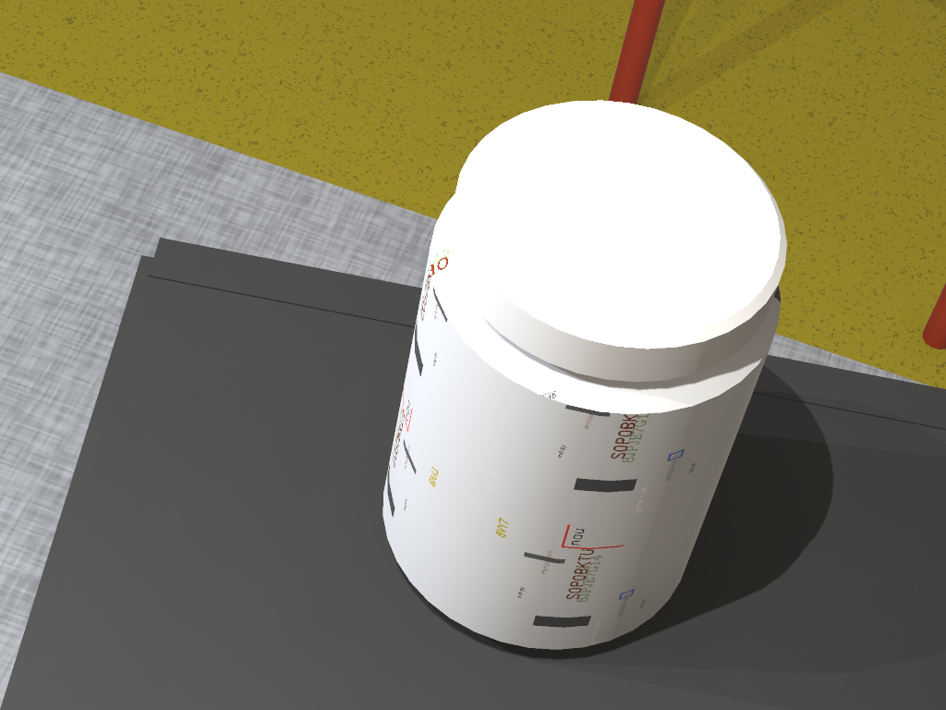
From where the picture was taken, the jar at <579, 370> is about 0.463 meters away.
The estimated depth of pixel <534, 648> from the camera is 0.545 meters.
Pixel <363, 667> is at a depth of 0.535 meters.
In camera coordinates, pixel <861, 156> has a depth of 2.196 meters.
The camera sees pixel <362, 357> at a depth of 0.597 meters.
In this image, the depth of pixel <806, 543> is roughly 0.578 meters.
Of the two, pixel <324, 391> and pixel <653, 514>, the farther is pixel <324, 391>.
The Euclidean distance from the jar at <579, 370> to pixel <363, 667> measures 0.114 meters.
